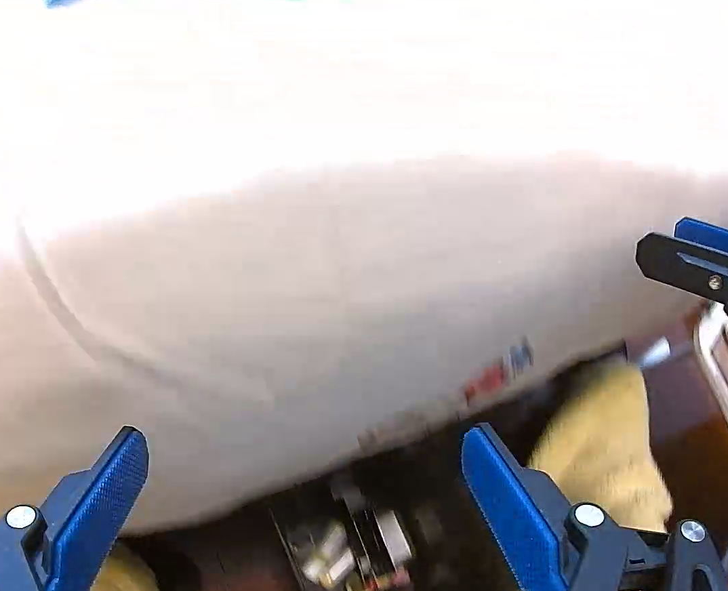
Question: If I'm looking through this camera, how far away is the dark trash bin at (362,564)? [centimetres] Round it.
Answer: It's roughly 43 cm from the lens.

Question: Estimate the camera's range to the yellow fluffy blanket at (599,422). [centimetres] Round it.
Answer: It's roughly 48 cm from the lens.

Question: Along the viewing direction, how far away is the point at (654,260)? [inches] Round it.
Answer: Around 5 in.

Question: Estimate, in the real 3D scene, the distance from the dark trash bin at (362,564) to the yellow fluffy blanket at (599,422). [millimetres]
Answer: Approximately 357 mm.

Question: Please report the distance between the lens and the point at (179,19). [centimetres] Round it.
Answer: Its depth is about 17 cm.

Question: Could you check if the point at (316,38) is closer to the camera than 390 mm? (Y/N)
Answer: Y

